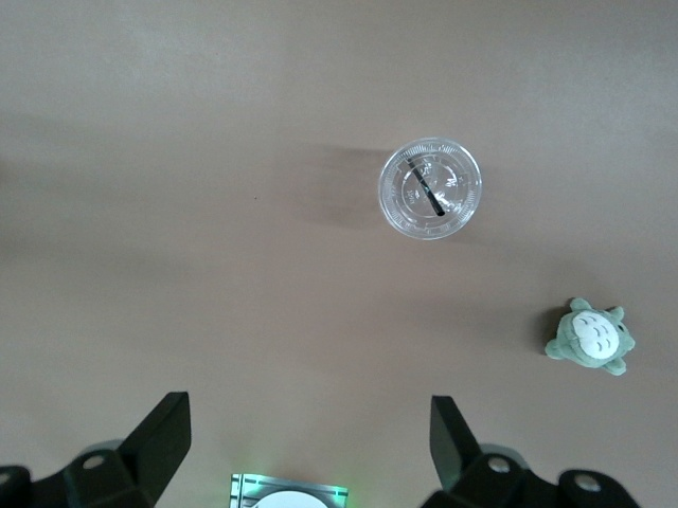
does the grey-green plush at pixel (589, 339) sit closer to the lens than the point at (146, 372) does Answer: yes
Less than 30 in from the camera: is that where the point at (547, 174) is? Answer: yes
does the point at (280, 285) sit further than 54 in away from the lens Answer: no
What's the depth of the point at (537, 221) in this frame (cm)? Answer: 54.3
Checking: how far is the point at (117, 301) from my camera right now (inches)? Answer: 23.2
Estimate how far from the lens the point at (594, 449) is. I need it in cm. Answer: 64.8
